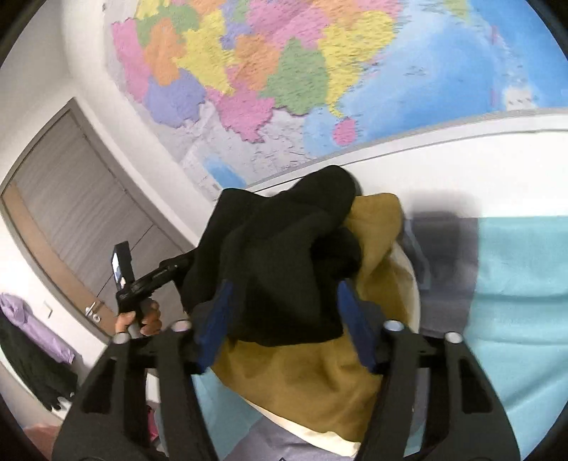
> If I'm looking through this camera, how far away is the spot at (207, 202) in m? Answer in JSON.
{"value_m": 0.715}
> Estimate how far from the lens the spot at (178, 237) is. I need it in m. Answer in JSON.
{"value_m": 1.209}
> The spot at (438, 172) is how far from the camera in m? Answer in JSON.
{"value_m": 0.179}
> Which is nearer to us in this shot, the spot at (120, 342) or the spot at (157, 105)? Answer in JSON.
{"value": "spot at (120, 342)"}
> need distance the spot at (120, 342) to the spot at (178, 237)
I need it in m. Answer in JSON.
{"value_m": 1.301}
> how much deeper in the frame is the spot at (142, 241) than the spot at (424, 180)
I need it in m. Answer in JSON.
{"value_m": 0.881}
